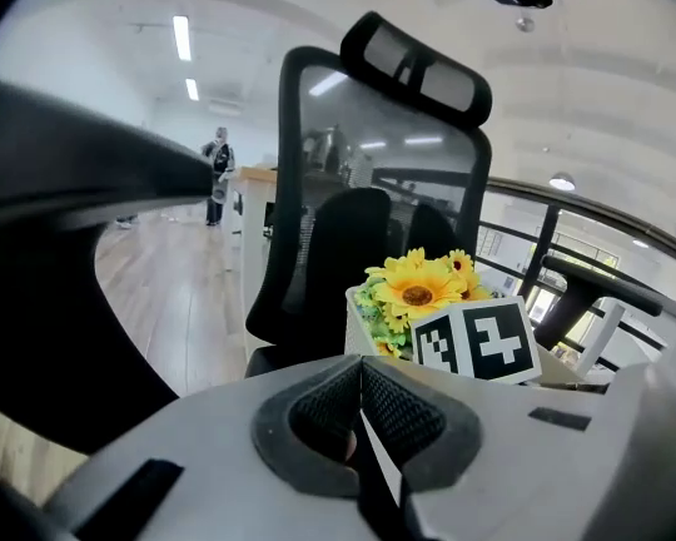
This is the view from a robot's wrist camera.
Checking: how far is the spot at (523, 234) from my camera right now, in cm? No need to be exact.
That's 60 centimetres.

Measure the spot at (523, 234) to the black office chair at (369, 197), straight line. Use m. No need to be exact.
Roughly 0.80 metres.

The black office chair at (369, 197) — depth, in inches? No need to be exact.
Estimated at 12 inches.

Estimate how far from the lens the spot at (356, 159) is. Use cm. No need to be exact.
Its depth is about 29 centimetres.

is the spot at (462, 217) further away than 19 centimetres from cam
yes

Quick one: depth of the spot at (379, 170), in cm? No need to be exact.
It's about 30 centimetres away.

